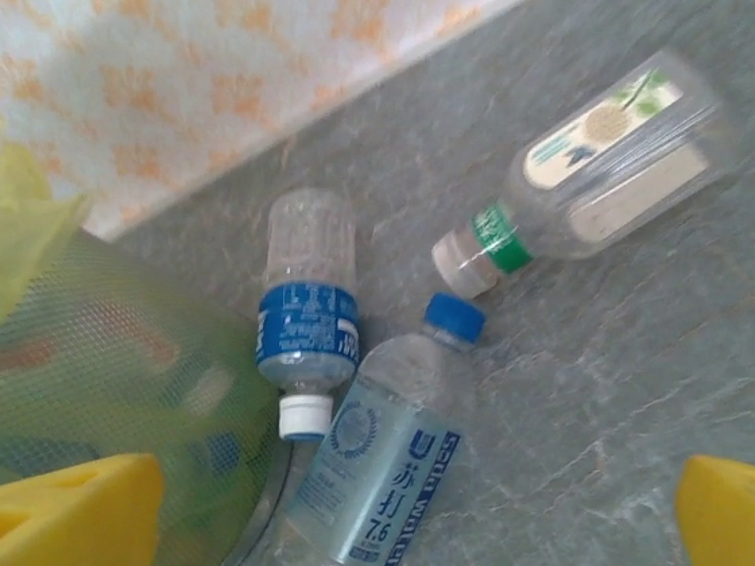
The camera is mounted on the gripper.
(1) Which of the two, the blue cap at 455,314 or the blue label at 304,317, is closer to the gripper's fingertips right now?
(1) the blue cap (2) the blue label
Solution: 1
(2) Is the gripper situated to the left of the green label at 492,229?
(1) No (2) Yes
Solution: 2
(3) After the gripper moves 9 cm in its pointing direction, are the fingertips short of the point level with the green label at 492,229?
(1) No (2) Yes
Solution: 2
